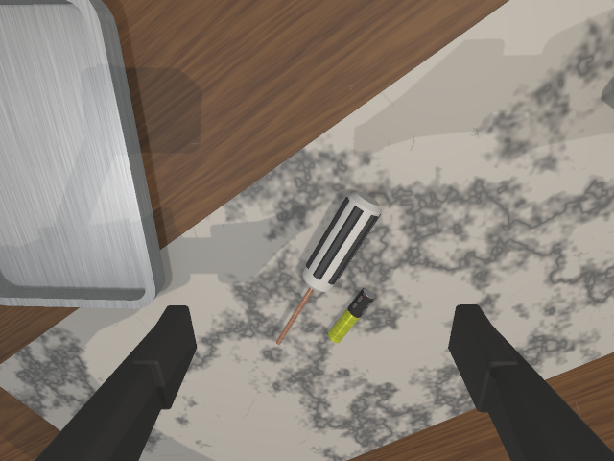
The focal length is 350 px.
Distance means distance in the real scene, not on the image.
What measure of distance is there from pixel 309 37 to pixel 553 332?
0.251m

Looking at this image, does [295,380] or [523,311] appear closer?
[523,311]

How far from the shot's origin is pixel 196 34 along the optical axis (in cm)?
18.0

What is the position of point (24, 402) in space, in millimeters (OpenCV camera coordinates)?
(-241, 147, 297)

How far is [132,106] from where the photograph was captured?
196mm

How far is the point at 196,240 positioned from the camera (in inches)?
8.96

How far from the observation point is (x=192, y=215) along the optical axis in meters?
0.221

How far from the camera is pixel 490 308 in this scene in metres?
0.239

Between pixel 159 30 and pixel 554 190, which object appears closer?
pixel 159 30

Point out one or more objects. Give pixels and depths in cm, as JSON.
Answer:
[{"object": "screwdriver", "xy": [337, 247], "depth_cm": 20.0}, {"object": "battery", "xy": [351, 315], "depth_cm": 23.4}, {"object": "tray", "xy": [71, 163], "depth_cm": 20.7}]

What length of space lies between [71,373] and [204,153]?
0.219m

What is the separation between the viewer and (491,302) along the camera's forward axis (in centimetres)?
23.7

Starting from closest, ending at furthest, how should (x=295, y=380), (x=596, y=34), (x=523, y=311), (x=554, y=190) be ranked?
(x=596, y=34)
(x=554, y=190)
(x=523, y=311)
(x=295, y=380)

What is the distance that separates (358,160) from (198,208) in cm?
10.3

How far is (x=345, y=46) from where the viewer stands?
7.08 inches

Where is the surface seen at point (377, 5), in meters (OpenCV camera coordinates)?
(0.035, -0.111, 0.172)

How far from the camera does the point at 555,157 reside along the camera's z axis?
19.7 centimetres
